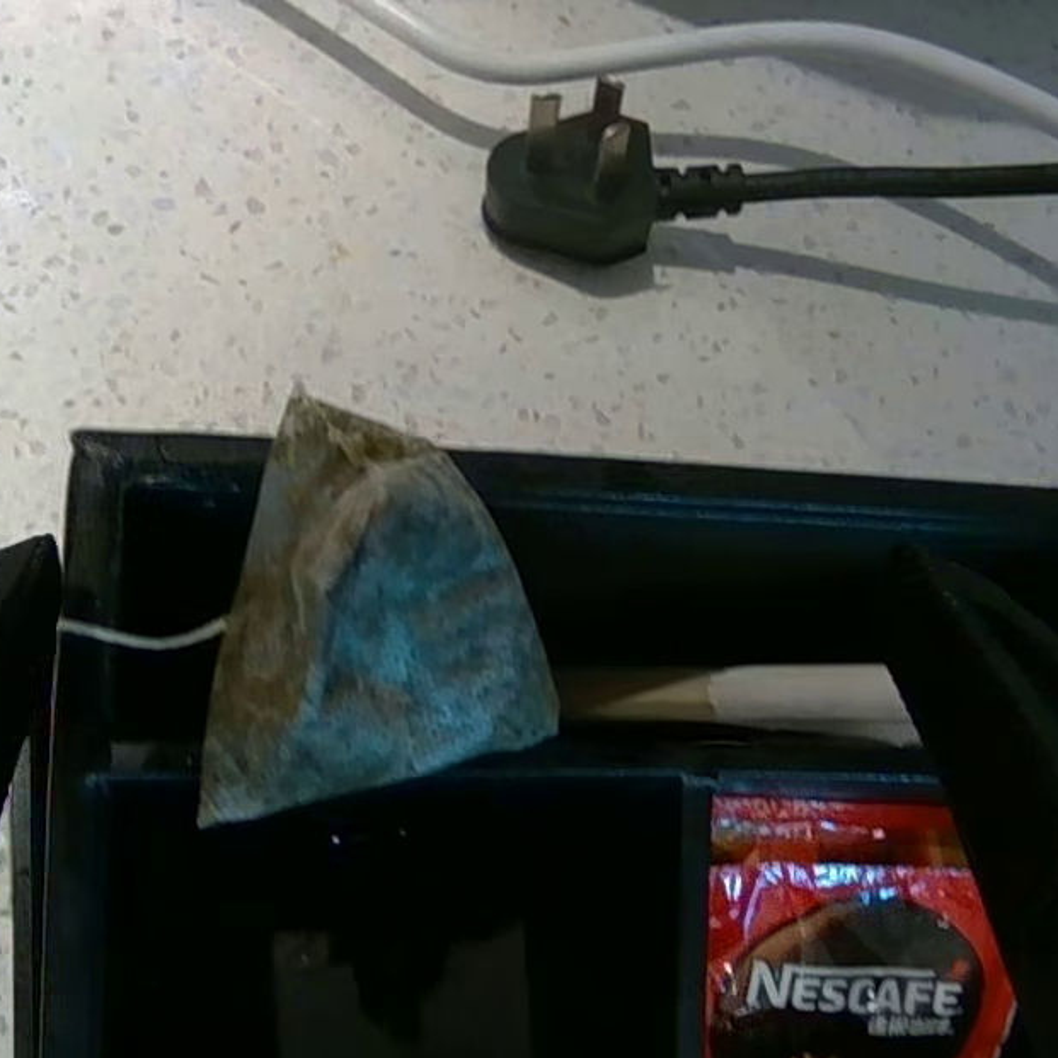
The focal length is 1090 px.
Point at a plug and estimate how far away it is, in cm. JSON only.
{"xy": [568, 201], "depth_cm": 25.2}
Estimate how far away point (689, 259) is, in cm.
27.5
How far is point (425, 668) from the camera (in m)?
0.114
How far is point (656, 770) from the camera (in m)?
0.137
